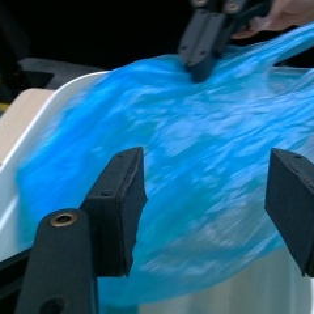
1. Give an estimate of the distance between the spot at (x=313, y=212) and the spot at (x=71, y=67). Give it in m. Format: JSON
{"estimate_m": 1.857}
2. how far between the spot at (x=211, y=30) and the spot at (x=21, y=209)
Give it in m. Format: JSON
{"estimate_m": 0.162}
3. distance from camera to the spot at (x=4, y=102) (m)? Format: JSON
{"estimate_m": 1.740}
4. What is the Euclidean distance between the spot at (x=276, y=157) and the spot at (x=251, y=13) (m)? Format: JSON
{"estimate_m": 0.131}
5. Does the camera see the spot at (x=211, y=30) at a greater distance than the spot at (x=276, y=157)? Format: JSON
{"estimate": true}
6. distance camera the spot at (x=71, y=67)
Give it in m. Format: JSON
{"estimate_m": 1.757}
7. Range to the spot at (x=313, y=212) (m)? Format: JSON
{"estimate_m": 0.071}
